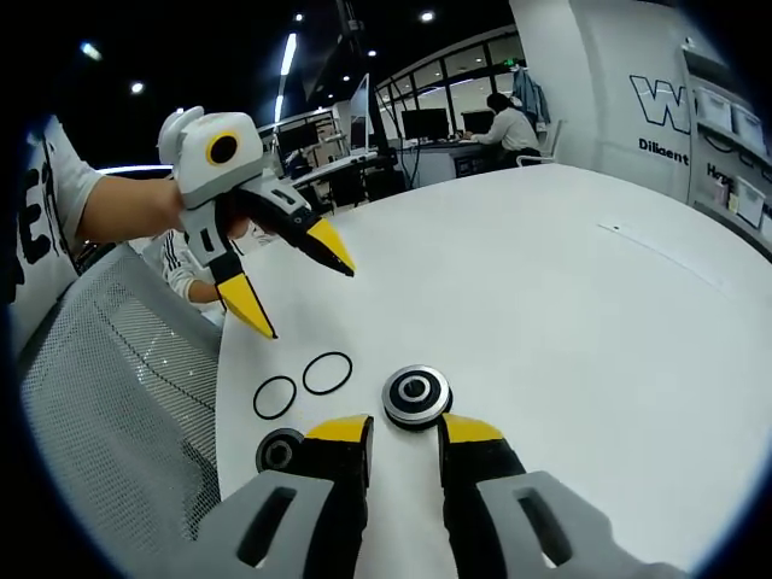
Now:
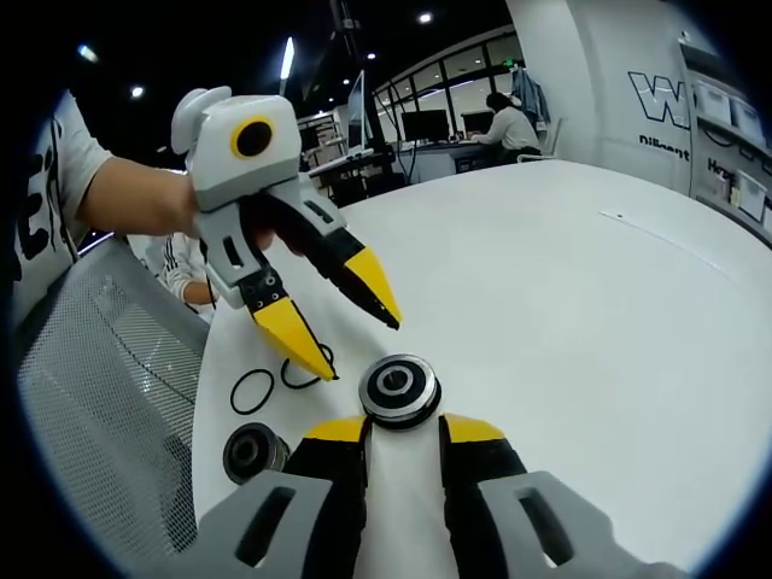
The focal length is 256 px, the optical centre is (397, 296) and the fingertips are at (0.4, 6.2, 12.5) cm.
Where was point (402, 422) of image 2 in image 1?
[418, 425]
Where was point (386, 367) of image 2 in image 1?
[406, 376]
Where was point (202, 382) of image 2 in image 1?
[220, 389]
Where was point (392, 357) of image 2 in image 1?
[410, 367]
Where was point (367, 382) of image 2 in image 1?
[389, 390]
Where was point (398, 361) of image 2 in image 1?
[416, 371]
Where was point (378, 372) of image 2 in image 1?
[398, 380]
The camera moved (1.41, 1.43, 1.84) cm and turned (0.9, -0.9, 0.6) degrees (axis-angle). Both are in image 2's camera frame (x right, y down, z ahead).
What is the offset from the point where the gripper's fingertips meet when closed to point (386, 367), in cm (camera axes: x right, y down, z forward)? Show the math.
In image 1: (406, 376)
Lens distortion: small
Without the rotation = (406, 376) rotated by (-0.9, 0.9, -0.6) degrees = (411, 380)
Disparity in x = 411 - 386 = 25 px
Pixels from centre = 411 - 397 = 14 px
Depth = (focal length × move right - pixels from centre × move ahead) / disparity = (256 × 1.41 - 14 × 1.84) / 25 = (360.96 - 25.76) / 25 = 335.2 / 25 = 13.4 cm
Right of the camera = (x - centre x) × depth / focal length = (386 - 397) × 13.4 / 256 = -0.6 cm
Down from the camera = (y - centre y) × depth / focal length = (367 - 296) × 13.4 / 256 = 3.7 cm
From the fingertips = (right, down, depth) - fingertips = (-0.6, 3.7, 13.4) - (0.4, 6.2, 12.5) = (-1.0, -2.5, 0.9) cm
Between the fingers? no
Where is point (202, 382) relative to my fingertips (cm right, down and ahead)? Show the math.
In image 1: (220, 389)
Lens distortion: too large to triangulate
Depth by eye ≈ 17.9 cm
Right of the camera ≈ -18.5 cm
Down from the camera ≈ 8.2 cm
From the fingertips = (right, down, depth) - fingertips = (-18.5, 8.2, 17.9) - (0.4, 6.2, 12.5) = (-18.9, 2.0, 5.4) cm
Between the fingers? no
